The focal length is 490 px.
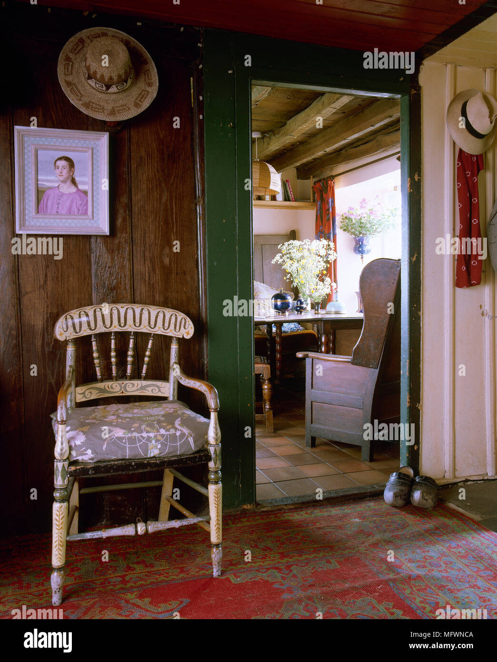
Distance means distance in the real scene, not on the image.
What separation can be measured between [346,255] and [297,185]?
1647 millimetres

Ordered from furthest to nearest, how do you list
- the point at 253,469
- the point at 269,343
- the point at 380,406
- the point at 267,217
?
the point at 267,217 → the point at 269,343 → the point at 380,406 → the point at 253,469

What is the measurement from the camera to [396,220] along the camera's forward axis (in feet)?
21.8

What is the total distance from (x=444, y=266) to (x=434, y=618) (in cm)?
189

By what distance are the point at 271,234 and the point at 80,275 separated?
544 cm

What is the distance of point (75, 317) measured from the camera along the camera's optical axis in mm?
2197

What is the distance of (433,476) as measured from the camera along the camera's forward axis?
2.89 m

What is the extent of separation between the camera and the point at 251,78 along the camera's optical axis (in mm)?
2523

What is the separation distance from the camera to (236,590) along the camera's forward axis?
1.86 m

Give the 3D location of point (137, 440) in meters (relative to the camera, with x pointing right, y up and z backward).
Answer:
(-0.41, -0.41, -1.84)

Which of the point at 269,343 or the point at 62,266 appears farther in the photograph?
the point at 269,343

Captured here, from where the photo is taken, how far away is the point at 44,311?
7.56 ft

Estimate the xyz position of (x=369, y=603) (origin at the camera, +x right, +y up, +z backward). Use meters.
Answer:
(0.43, -0.98, -1.77)

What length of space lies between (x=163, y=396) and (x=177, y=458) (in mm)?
648

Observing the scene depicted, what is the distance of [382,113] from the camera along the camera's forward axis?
196 inches

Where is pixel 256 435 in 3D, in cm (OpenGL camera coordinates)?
(7, -87, -410)

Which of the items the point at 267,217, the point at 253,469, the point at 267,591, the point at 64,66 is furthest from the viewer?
the point at 267,217

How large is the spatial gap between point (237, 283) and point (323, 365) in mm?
1240

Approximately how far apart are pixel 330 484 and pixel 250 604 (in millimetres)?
1287

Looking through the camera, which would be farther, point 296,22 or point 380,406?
point 380,406

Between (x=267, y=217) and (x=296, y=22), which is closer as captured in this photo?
(x=296, y=22)

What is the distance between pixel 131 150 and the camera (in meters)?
2.40

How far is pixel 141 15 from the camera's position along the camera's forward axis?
228cm
